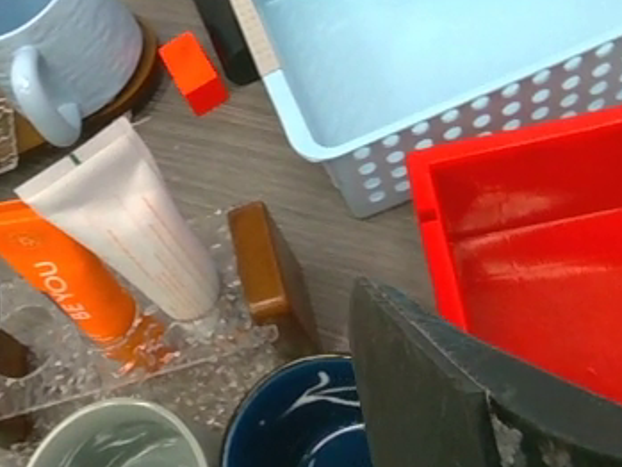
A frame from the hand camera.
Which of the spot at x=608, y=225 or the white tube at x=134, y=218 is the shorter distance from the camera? The white tube at x=134, y=218
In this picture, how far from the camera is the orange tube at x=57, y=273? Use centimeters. Roughly 33.1 centimeters
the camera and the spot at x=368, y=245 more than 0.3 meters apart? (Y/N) Y
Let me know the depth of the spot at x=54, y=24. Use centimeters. Roughly 43.2 centimeters
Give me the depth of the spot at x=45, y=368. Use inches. Roughly 14.6 inches
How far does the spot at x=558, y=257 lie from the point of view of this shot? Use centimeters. Roughly 40.6 centimeters
